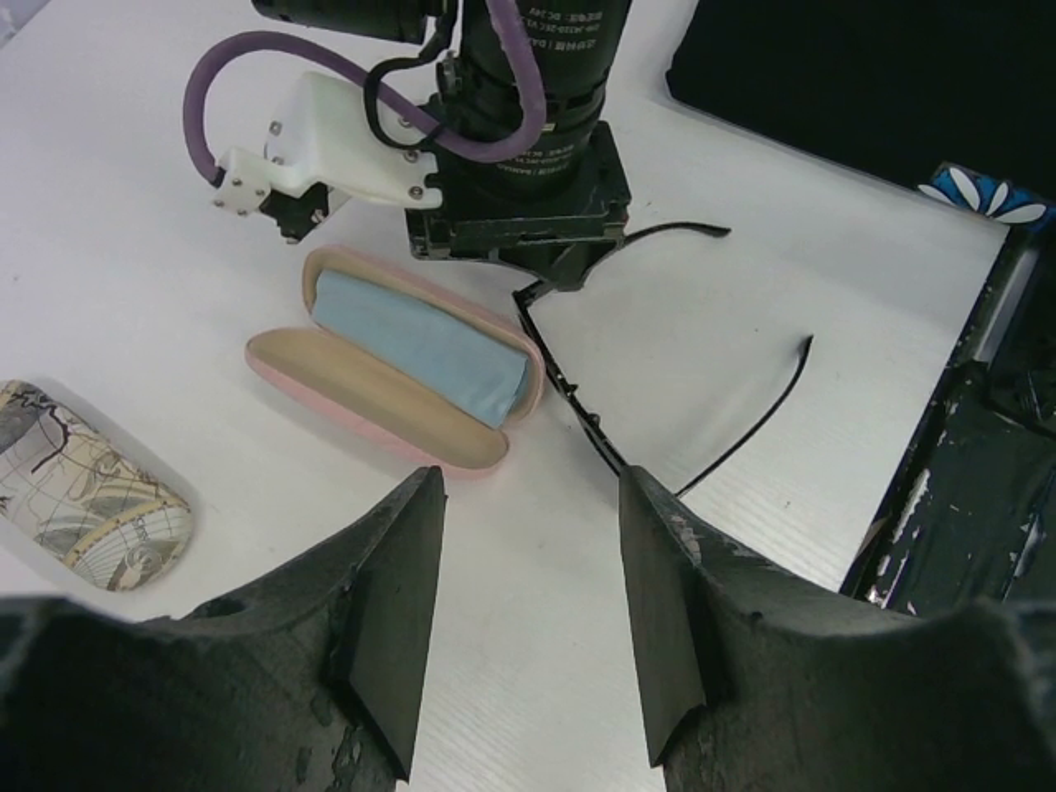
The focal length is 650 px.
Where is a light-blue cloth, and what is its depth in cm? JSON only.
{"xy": [482, 375], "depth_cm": 36.9}
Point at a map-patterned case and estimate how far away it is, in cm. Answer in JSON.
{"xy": [101, 515], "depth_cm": 34.0}
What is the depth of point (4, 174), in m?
0.453
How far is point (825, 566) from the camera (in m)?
0.351
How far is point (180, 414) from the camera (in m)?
0.393
